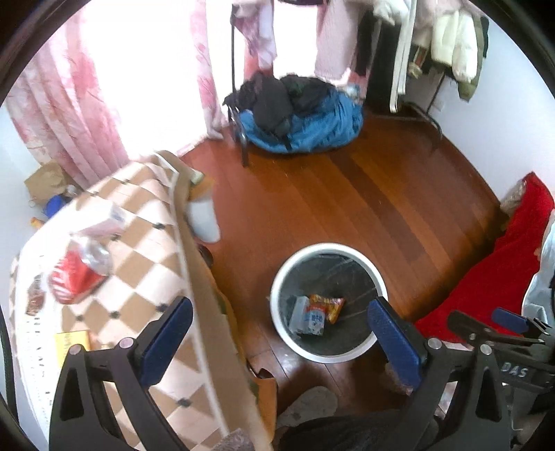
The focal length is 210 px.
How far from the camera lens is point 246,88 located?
2.705ft

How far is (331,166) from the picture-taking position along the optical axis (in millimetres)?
929

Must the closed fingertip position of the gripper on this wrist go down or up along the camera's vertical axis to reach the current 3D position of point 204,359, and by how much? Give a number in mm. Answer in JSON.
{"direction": "down", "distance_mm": 103}

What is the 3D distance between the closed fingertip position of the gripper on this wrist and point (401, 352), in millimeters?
82

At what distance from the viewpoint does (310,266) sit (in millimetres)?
484

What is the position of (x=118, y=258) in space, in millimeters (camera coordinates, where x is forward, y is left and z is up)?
(242, 230, -33)

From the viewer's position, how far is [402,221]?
0.814 m

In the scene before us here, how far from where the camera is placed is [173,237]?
0.280m

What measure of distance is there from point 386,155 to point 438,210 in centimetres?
41.2

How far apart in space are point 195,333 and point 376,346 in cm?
62.0

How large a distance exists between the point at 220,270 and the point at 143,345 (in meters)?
0.650

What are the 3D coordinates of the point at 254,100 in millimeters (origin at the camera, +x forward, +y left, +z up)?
(768, 103, 572)

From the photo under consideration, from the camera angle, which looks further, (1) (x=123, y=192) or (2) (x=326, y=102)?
(2) (x=326, y=102)

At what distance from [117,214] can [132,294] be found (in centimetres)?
11.8

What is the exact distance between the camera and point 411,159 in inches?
40.06

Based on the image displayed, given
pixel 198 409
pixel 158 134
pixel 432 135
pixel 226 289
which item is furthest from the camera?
pixel 432 135

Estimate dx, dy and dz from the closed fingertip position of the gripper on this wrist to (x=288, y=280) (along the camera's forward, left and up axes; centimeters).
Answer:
(32.9, -2.2, -6.2)

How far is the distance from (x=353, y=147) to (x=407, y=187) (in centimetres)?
34.8

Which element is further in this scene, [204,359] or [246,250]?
[246,250]

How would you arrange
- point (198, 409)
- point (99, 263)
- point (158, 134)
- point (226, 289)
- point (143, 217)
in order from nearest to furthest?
point (198, 409) < point (99, 263) < point (143, 217) < point (226, 289) < point (158, 134)

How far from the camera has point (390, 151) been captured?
3.366ft

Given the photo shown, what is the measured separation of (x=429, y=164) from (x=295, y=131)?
0.897 meters

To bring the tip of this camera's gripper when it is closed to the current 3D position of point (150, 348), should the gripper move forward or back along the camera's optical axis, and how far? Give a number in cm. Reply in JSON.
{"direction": "back", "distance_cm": 7.0}

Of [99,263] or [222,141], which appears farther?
[222,141]

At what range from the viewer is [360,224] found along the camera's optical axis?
2.603ft

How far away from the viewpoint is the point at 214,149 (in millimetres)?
960

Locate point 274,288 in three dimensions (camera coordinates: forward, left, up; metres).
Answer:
(0.401, 0.009, -0.101)
